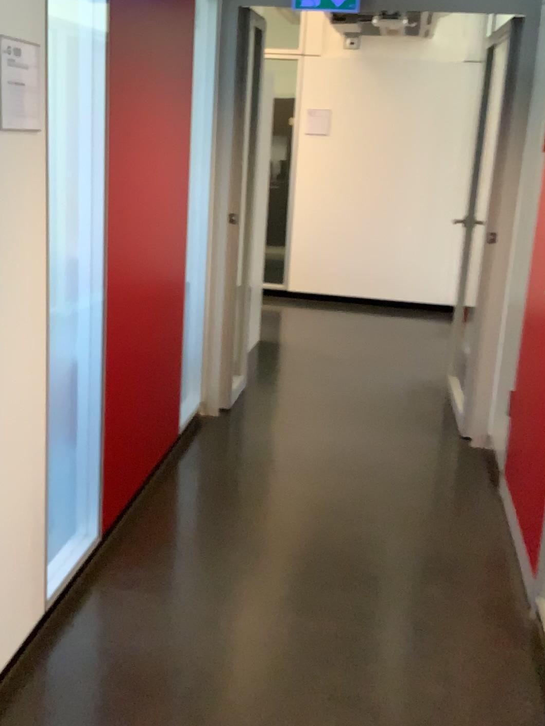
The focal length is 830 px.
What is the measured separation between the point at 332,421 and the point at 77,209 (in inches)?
88.2

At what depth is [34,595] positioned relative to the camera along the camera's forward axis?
248 cm

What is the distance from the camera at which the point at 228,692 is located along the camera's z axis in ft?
7.68

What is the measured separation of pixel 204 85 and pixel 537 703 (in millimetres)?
2898

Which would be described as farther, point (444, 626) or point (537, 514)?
point (537, 514)

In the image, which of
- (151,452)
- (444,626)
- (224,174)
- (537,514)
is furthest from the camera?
(224,174)

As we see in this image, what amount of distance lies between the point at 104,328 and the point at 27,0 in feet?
3.77

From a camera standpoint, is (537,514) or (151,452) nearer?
(537,514)

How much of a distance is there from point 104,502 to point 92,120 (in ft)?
4.46

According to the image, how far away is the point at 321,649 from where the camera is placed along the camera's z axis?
255 centimetres

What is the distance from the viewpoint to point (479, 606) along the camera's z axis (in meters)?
2.83

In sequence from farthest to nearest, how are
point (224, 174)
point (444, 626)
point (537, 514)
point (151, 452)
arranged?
point (224, 174)
point (151, 452)
point (537, 514)
point (444, 626)

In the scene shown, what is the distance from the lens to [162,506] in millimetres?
3392

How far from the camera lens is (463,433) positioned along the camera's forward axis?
4.31 metres

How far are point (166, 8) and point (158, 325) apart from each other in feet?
4.13

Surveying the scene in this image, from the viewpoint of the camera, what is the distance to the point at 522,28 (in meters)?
3.80

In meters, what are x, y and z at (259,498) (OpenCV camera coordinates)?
(-0.06, 0.57, 3.52)

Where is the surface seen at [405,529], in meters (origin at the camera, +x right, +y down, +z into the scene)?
(0.53, 0.66, 3.34)

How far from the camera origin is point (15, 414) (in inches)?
85.0

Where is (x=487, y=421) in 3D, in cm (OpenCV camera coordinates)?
(102, 28, 397)

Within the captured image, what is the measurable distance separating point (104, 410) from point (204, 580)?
0.68 meters

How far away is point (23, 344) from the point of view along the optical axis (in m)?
2.16
